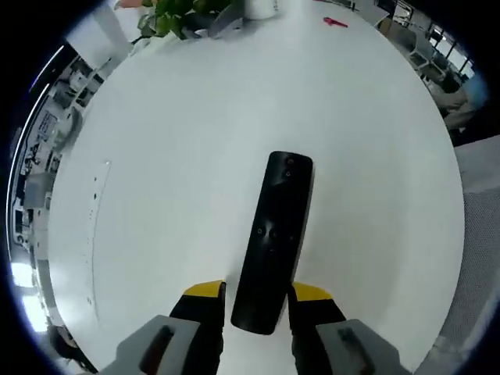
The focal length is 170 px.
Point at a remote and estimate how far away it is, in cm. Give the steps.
Pixel: (275, 238)
Edges: (250, 237), (300, 249)
Apparent size = √((300 − 250)² + (249 − 237)²) = 51 px
Real size ≈ 3.6 cm
Distance from the camera = focal length × real size / apparent size = 170 × 3.6 / 51 = 12.0 cm
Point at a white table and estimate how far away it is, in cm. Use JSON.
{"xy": [172, 156], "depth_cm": 16.8}
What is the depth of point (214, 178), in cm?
15.6
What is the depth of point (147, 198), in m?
0.16
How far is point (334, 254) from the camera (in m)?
0.13
